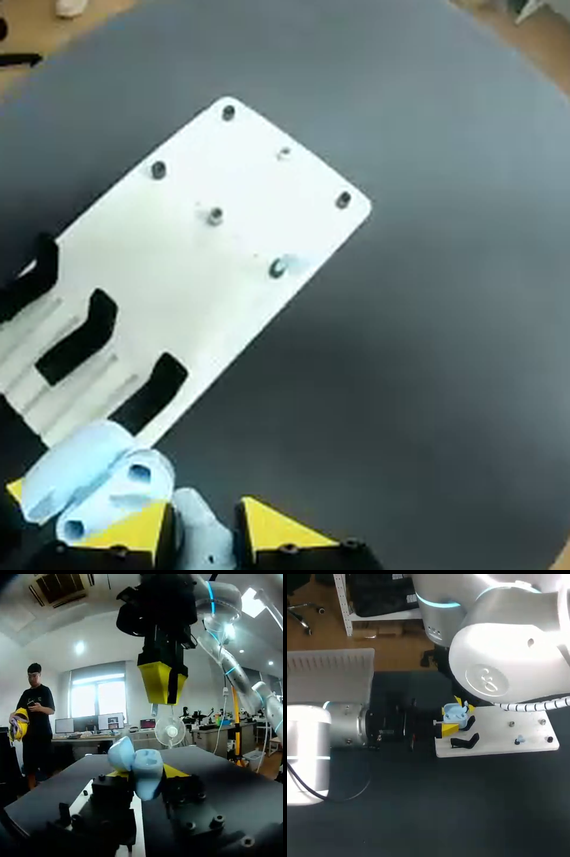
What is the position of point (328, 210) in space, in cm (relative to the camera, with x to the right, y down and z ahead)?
(3.4, -5.9, 35.2)

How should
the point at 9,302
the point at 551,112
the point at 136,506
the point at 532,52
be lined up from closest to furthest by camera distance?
the point at 136,506
the point at 9,302
the point at 551,112
the point at 532,52

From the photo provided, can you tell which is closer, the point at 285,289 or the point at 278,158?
the point at 285,289

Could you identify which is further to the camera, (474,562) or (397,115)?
(397,115)

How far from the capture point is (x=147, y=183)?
337 mm

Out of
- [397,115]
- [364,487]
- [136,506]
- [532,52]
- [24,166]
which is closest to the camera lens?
[136,506]

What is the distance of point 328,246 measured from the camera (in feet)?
1.122

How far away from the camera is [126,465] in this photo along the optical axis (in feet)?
0.455

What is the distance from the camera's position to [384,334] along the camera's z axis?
0.332 m

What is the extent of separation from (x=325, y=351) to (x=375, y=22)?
385 mm

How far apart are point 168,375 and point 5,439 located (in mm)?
138

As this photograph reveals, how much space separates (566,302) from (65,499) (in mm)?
427

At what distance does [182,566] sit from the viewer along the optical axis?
96 mm

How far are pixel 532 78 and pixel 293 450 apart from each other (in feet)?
1.743

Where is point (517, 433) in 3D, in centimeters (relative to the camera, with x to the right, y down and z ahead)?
(19.5, 11.3, 32.5)

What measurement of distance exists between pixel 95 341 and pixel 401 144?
0.305 m

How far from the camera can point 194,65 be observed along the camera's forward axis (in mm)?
393

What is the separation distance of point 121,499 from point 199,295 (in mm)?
189

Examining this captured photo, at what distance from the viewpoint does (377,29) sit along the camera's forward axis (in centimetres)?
45.3

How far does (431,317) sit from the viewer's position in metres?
0.343

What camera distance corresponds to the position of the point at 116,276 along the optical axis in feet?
1.013

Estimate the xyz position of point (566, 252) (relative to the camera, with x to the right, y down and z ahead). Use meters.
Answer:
(0.283, -0.041, 0.393)
